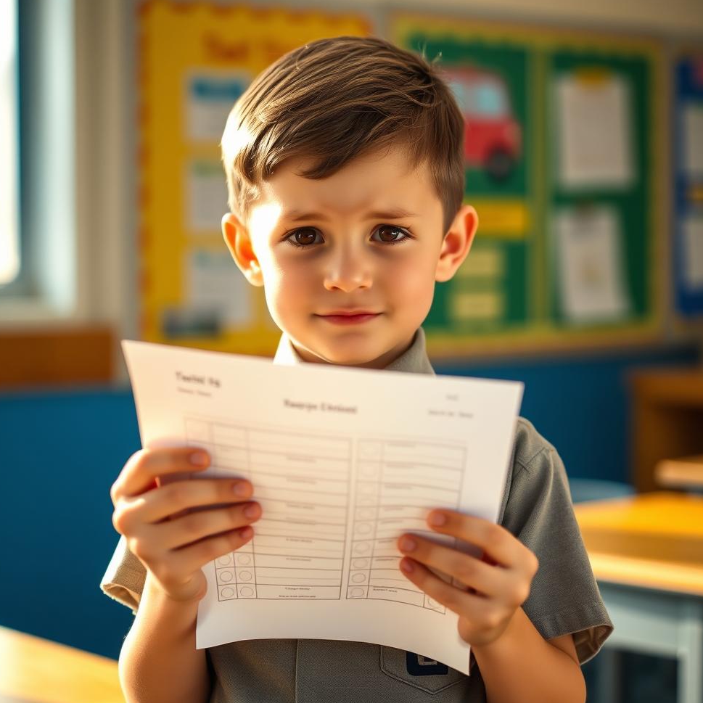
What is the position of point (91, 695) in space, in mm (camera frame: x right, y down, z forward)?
(-250, 331, 1109)

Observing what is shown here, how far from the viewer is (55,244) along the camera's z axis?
117 inches

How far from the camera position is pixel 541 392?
398 cm

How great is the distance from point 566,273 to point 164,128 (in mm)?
1622

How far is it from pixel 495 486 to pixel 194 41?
257cm

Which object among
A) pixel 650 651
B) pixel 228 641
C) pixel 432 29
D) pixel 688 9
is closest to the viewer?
pixel 228 641

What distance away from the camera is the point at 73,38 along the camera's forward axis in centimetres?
290

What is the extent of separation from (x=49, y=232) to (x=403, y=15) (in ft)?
4.35

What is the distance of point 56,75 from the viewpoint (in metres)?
2.94

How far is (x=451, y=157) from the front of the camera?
97 centimetres

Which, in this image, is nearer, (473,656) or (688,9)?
(473,656)

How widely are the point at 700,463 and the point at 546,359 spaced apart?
1.28m

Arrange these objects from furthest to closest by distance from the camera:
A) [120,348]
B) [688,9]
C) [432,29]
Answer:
[688,9] > [432,29] > [120,348]

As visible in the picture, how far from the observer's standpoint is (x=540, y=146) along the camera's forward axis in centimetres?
396

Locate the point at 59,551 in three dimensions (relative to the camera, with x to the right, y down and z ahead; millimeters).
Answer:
(-715, 489, 2825)

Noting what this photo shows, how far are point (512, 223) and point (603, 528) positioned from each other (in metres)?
2.02

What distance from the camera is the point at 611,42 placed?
4.11 meters

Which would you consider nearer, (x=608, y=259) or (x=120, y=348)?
(x=120, y=348)

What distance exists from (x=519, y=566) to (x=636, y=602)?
1018mm

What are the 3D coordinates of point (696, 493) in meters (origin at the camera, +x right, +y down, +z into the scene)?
(0.84, 0.35, 2.82)

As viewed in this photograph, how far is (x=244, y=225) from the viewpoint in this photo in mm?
1001

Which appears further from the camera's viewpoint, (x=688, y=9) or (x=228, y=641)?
(x=688, y=9)

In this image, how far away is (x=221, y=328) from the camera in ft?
10.6
